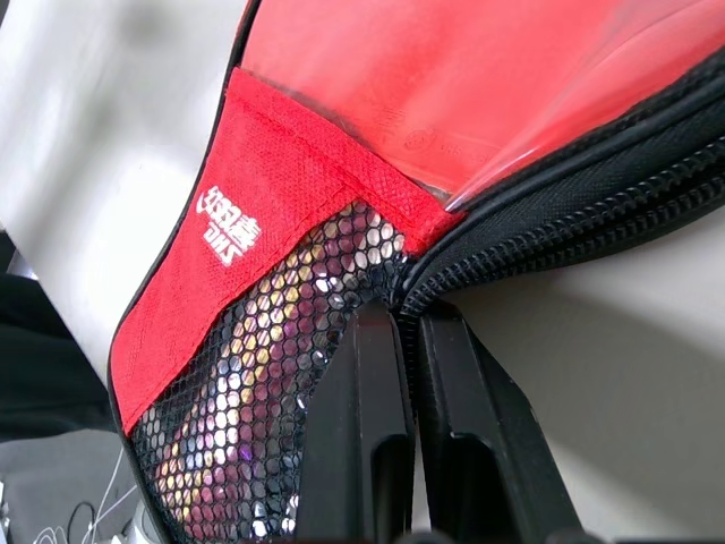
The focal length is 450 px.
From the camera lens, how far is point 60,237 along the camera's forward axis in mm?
291

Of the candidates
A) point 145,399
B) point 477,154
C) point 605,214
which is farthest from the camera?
point 145,399

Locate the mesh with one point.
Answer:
(267, 368)

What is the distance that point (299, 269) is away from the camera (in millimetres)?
108

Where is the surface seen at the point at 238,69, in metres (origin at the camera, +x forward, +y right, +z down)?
(0.143, -0.038, -0.066)

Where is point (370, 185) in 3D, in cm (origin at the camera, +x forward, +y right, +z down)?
(9.8, 0.3, -2.0)

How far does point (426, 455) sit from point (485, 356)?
0.02m

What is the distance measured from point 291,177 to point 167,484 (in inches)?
3.65

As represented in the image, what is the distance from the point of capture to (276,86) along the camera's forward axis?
144 mm

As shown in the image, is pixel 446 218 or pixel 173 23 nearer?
pixel 446 218

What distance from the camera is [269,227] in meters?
0.12

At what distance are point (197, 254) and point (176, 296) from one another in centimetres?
1.6

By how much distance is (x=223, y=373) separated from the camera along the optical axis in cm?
11.9

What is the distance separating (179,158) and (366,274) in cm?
16.4

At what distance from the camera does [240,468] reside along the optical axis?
10.9 centimetres

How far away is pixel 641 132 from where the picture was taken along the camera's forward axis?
0.211 feet

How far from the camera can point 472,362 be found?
7.0 cm

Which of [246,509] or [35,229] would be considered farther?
[35,229]
